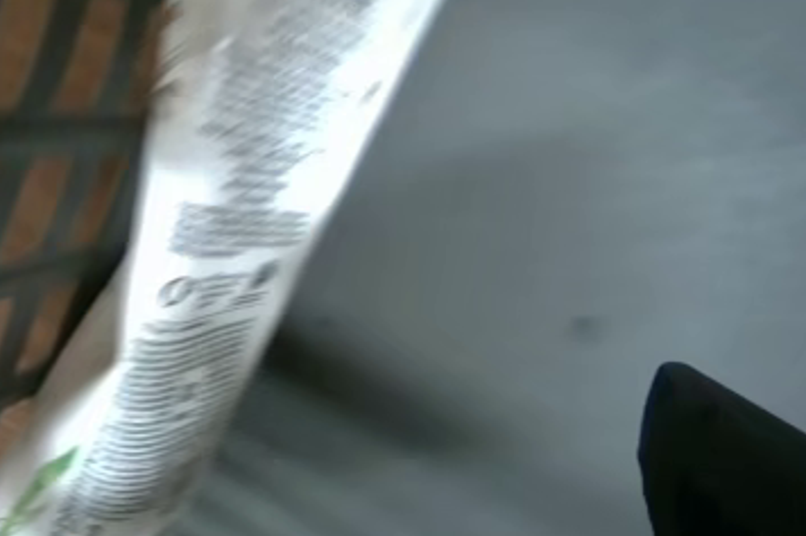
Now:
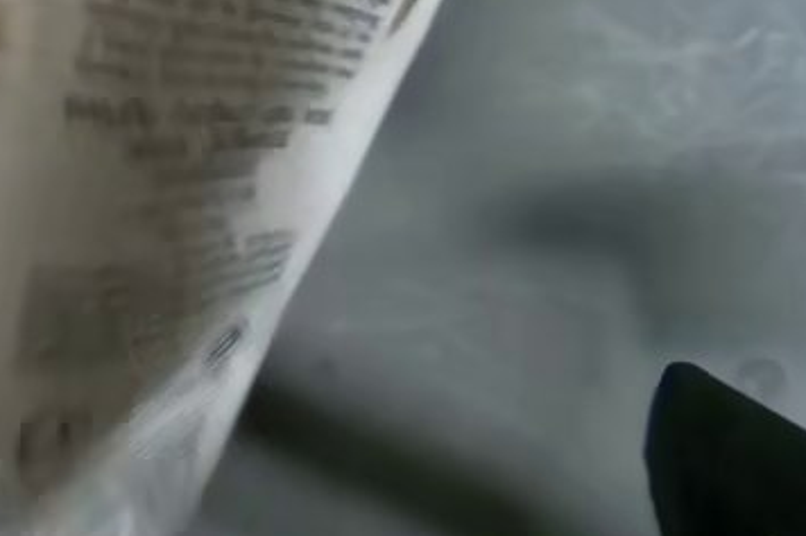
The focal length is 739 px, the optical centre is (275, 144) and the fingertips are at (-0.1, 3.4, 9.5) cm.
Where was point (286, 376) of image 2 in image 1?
[297, 330]
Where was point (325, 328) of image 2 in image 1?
[324, 297]
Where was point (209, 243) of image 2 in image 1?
[262, 209]
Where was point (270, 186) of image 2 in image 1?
[294, 181]
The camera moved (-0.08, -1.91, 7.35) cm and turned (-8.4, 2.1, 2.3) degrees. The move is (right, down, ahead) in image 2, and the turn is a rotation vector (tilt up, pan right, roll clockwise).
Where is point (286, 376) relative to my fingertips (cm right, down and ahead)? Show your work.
Same point in image 1: (297, 330)
Lens distortion: small
Corrected for the turn = (297, 330) rotated by (8.4, -2.1, -2.3) degrees = (275, 218)
Disparity in y = 218 - 376 = -158 px
Pixels from centre = 218 - 144 = 74 px
Depth = (focal length * move down - pixels from centre * move ahead) / disparity = (739 * (-1.91) - 74 * 7.35) / (-158) = (-1411.49 - 543.9) / (-158) = -1955.39 / (-158) = 12.4 cm
Right of the camera = (x - centre x) * depth / focal length = (286 - 275) * 12.4 / 739 = 0.2 cm
Down from the camera = (y - centre y) * depth / focal length = (376 - 144) * 12.4 / 739 = 3.9 cm
From the fingertips = (right, down, depth) - fingertips = (0.2, 3.9, 12.4) - (-0.1, 3.4, 9.5) = (0.3, 0.5, 2.9) cm
Between the fingers? no
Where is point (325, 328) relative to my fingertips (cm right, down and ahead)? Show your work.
Same point in image 1: (324, 297)
Lens distortion: small
Corrected for the turn = (324, 297) rotated by (8.4, -2.1, -2.3) degrees = (300, 185)
Disparity in y = 185 - 328 = -143 px
Pixels from centre = 185 - 144 = 41 px
Depth = (focal length * move down - pixels from centre * move ahead) / disparity = (739 * (-1.91) - 41 * 7.35) / (-143) = (-1411.49 - 301.35) / (-143) = -1712.84 / (-143) = 12.0 cm
Right of the camera = (x - centre x) * depth / focal length = (325 - 275) * 12.0 / 739 = 0.8 cm
Down from the camera = (y - centre y) * depth / focal length = (328 - 144) * 12.0 / 739 = 3.0 cm
From the fingertips = (right, down, depth) - fingertips = (0.8, 3.0, 12.0) - (-0.1, 3.4, 9.5) = (0.9, -0.4, 2.5) cm
Between the fingers? no
